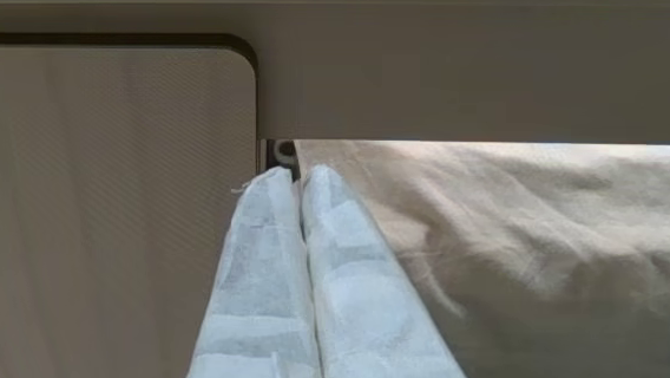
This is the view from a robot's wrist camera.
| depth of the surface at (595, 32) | 17 inches |
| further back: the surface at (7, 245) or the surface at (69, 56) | the surface at (7, 245) |
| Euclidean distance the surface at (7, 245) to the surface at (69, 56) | 6 inches |
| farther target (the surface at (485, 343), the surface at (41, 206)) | the surface at (485, 343) |
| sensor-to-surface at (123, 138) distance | 17 inches |
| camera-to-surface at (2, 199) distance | 18 inches |
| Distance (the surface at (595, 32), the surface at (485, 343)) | 15 inches |
